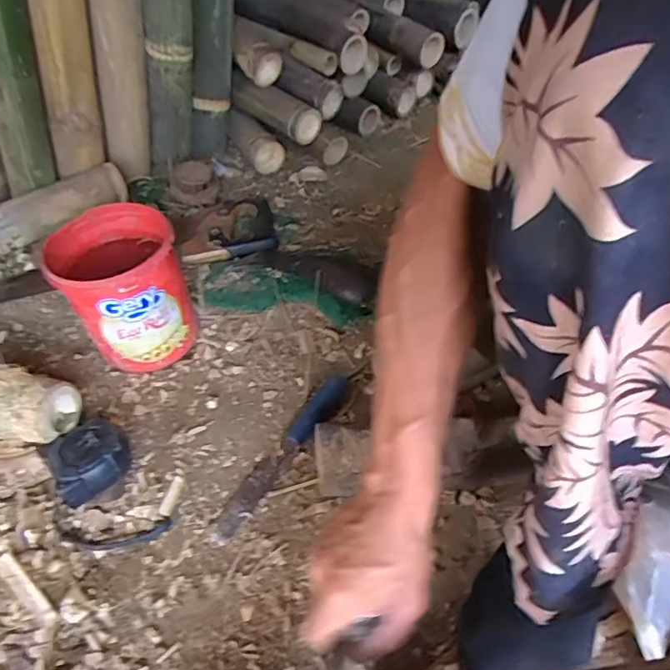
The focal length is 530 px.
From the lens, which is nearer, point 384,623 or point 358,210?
point 384,623

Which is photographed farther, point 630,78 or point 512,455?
point 512,455

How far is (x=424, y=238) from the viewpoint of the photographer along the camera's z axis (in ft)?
1.170

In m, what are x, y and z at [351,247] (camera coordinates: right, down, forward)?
(0.025, -0.134, 0.825)

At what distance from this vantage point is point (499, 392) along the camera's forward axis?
2.106ft

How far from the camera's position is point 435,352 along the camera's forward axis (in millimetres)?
364

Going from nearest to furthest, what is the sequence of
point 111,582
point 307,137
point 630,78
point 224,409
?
point 630,78 < point 111,582 < point 224,409 < point 307,137

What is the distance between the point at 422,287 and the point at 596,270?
7.28 inches

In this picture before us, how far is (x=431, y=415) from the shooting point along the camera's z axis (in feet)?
1.194

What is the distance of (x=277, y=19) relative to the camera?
3.310 feet

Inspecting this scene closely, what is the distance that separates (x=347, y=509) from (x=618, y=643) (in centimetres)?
28.3

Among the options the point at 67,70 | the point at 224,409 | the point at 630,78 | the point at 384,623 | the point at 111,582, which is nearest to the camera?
the point at 630,78

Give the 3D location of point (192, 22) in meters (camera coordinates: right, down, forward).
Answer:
(-0.243, -0.531, 0.932)

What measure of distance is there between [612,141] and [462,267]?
0.666 feet

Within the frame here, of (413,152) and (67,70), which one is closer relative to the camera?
(67,70)

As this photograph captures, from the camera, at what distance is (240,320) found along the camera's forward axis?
0.719 metres

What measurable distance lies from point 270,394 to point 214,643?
0.273 metres

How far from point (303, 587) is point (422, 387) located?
25.0 cm

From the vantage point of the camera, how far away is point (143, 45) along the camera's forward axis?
0.806m

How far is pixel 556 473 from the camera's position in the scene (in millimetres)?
248

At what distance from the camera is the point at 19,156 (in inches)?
30.60

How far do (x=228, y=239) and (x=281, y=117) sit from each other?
28.6 centimetres

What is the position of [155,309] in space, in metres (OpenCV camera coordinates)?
(-0.205, -0.028, 0.604)
